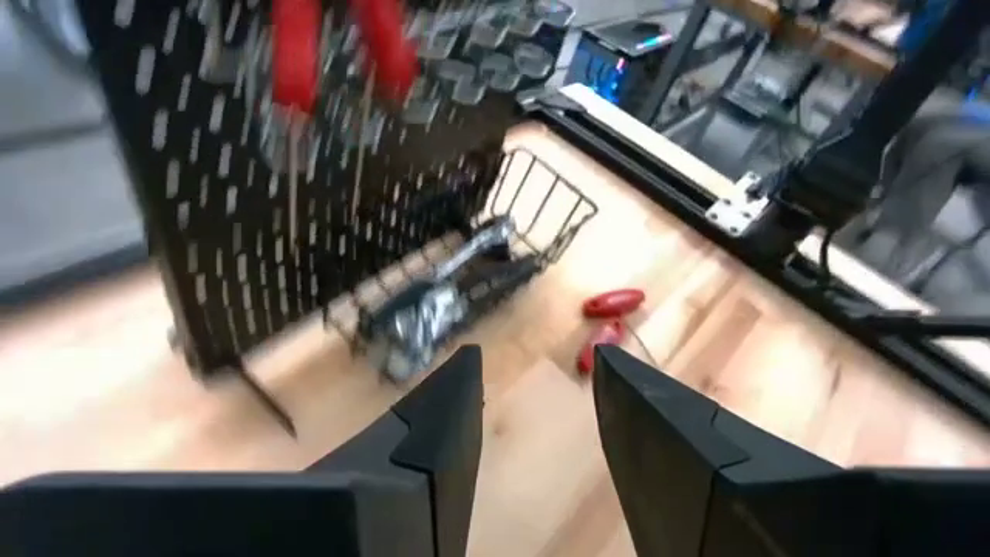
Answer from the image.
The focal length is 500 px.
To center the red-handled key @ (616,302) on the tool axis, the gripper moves 11 cm to the right and 14 cm down.
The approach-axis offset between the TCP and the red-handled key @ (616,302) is 37 cm.
